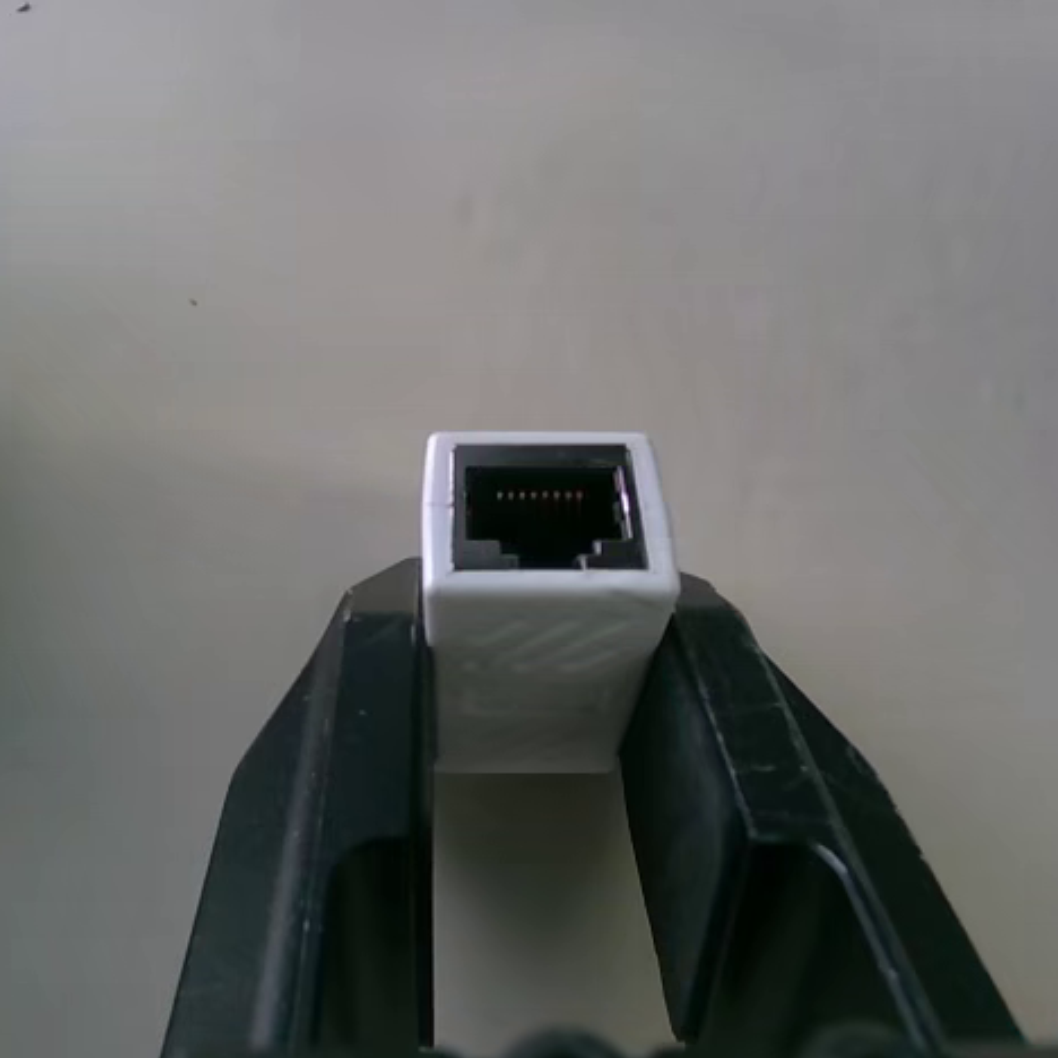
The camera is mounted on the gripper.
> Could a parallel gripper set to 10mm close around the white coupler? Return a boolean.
False
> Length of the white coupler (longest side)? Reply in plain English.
Approximately 33mm.
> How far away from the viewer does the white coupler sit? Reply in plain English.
The camera is 73mm from the white coupler.
